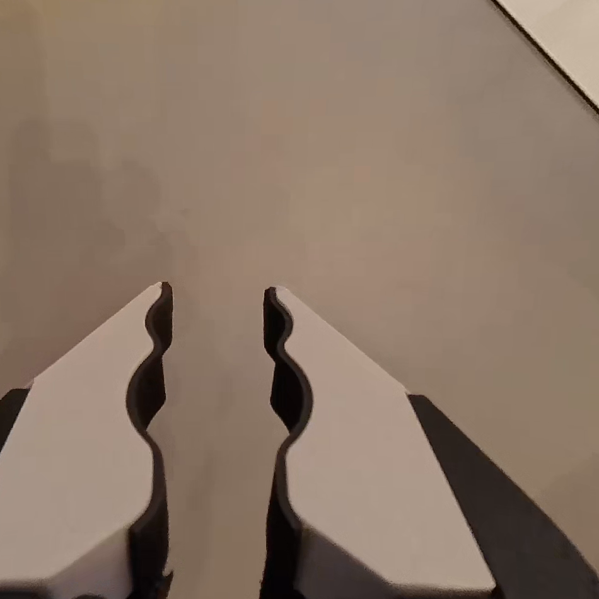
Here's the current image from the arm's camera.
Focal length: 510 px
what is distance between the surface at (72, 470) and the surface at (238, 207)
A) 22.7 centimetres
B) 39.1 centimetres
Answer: A
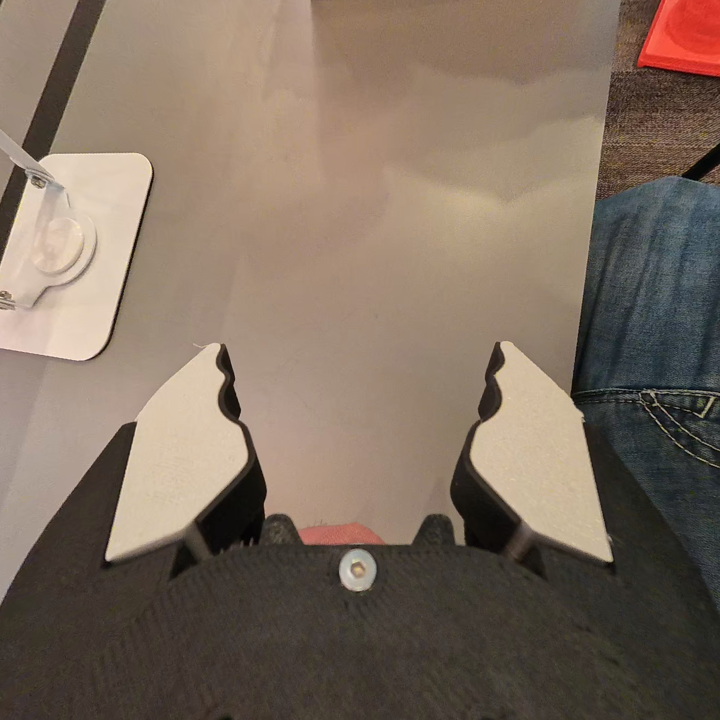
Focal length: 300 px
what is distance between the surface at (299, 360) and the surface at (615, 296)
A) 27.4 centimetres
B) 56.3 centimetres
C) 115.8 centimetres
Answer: A
